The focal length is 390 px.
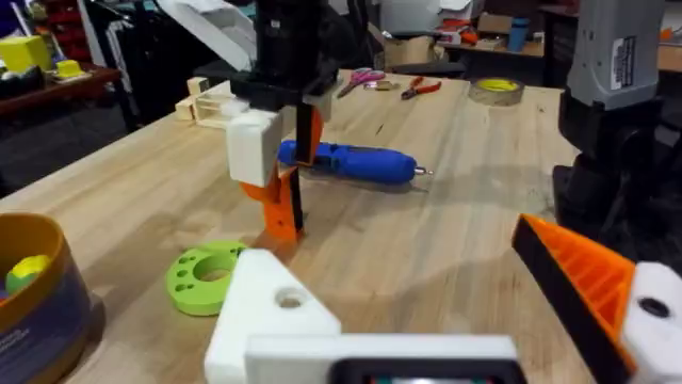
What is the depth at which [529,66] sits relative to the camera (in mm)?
1901

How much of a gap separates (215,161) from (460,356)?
563 millimetres

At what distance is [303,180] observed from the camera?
55.2 centimetres

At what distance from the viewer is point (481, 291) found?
37.4 centimetres

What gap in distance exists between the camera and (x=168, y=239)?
45.0 centimetres

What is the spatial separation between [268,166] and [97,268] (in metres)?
0.237

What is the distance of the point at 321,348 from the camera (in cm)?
10.2

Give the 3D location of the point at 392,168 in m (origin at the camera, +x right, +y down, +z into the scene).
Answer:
(0.072, -0.037, 0.509)

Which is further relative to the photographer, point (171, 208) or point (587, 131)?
point (171, 208)

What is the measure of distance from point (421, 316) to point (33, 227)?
34.7 cm

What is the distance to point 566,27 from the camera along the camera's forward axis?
132.7 centimetres

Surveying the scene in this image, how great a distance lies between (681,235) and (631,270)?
0.362 m

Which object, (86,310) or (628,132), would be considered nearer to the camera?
(86,310)

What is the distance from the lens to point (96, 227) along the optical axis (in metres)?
0.473

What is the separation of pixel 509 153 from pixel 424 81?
36.1 cm

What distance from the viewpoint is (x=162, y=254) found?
42.9cm

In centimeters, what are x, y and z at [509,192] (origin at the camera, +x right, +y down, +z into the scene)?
(22.7, -0.5, 51.3)

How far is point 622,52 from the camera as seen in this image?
34.4 centimetres

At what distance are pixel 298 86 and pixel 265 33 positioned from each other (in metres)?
0.049

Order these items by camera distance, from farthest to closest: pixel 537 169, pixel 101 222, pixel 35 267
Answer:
pixel 537 169 → pixel 101 222 → pixel 35 267

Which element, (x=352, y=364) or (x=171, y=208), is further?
(x=171, y=208)

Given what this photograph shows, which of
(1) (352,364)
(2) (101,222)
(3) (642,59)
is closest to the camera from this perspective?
(1) (352,364)

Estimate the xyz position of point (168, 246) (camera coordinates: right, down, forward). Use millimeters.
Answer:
(-191, 57, 439)
